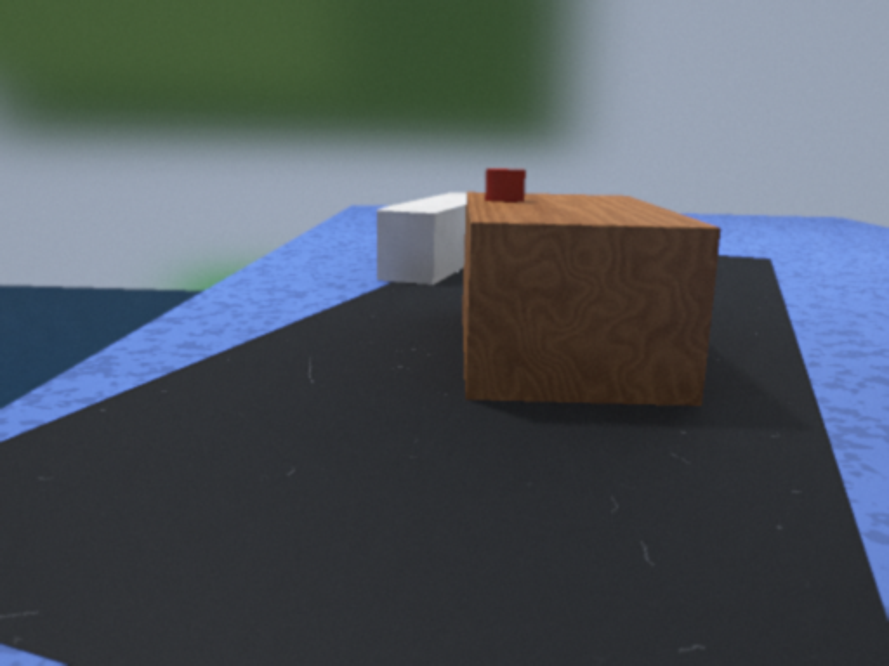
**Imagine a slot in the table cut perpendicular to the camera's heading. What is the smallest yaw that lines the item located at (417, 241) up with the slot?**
73 degrees

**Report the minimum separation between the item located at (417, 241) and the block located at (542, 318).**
8cm

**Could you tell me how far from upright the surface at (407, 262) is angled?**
0 degrees

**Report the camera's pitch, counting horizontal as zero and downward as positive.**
14 degrees

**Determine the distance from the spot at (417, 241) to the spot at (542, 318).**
25cm

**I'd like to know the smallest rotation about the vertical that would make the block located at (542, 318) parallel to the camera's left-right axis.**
89 degrees

